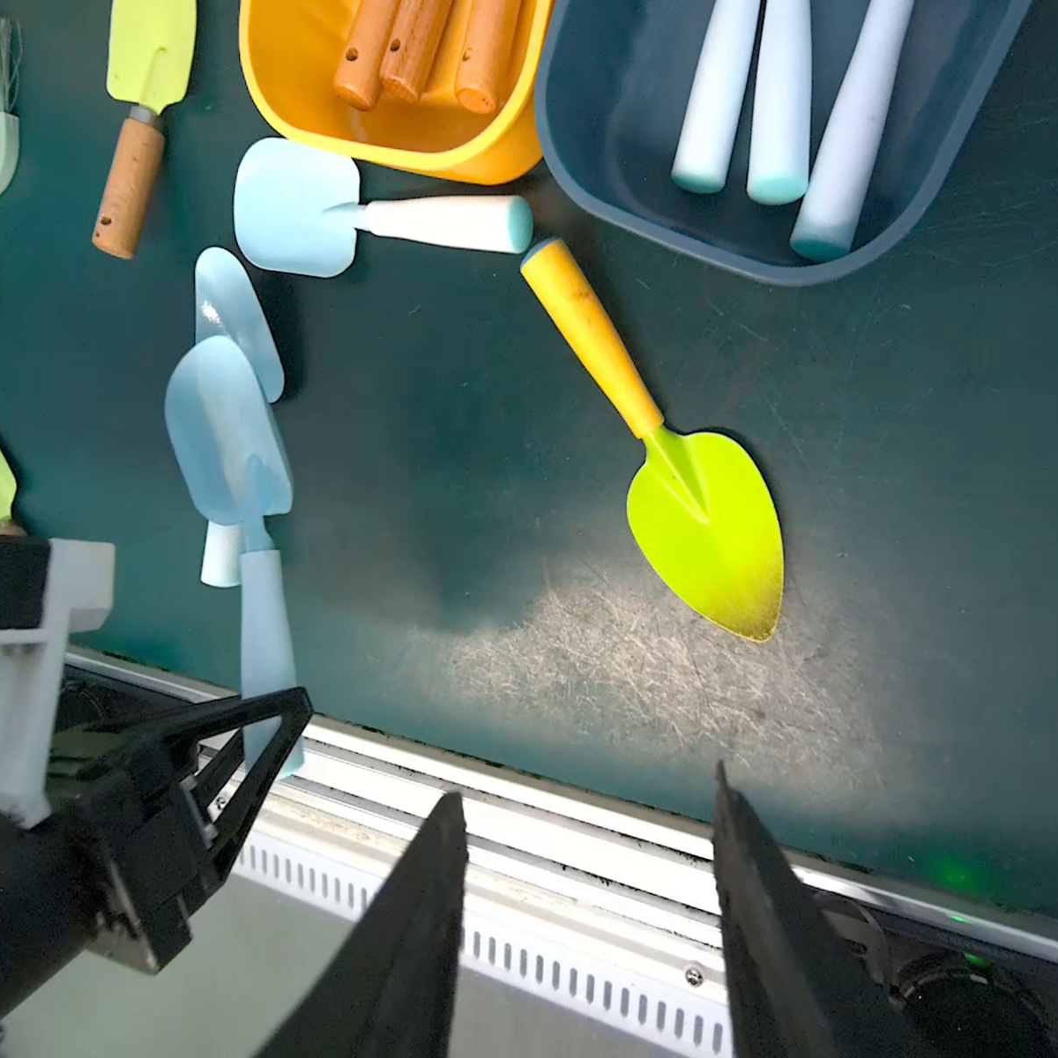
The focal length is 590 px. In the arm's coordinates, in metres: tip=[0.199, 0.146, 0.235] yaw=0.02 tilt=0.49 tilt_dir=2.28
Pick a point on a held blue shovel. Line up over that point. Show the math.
Held blue shovel: pixel (229, 440)
Spot straight below the gripper: (727, 567)
Error right in the image ≈ -0.262 m
Error up in the image ≈ 0.058 m
Image right, in the arm's axes = (cos(yaw), sin(yaw)) = (cos(0.02), sin(0.02)) = (1.000, 0.020)
Image up, in the arm's axes = (-sin(yaw), cos(yaw)) = (-0.020, 1.000)
Move = error right · image right + error up · image up = -0.262 · (1.000, 0.020) + 0.058 · (-0.020, 1.000) = (-0.263, 0.053) m
Goal = tip + move = (0.199, 0.146) + (-0.263, 0.053) = (-0.064, 0.199) m
Distance to move = √((-0.263)² + 0.053²) = 0.268 m
Lined up before moving (within 0.02 m)? 0.268 ≥ 0.02, so no
